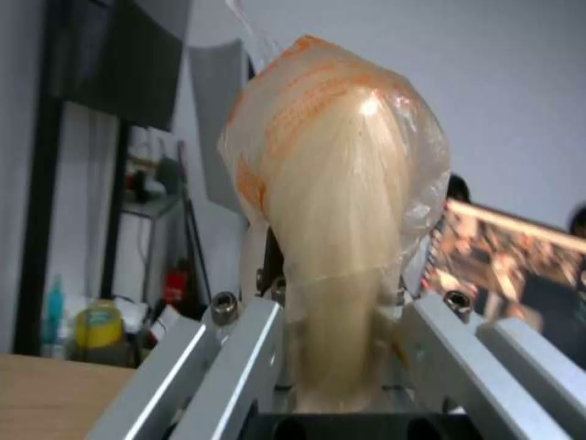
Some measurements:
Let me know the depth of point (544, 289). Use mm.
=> 1050 millimetres
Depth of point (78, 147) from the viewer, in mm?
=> 913 millimetres
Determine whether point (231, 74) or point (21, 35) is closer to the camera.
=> Point (21, 35)
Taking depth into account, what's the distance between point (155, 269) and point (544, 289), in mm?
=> 2131 millimetres
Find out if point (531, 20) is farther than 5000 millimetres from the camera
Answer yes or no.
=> No
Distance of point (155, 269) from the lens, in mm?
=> 2088 millimetres
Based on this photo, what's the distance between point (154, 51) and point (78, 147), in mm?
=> 340 millimetres
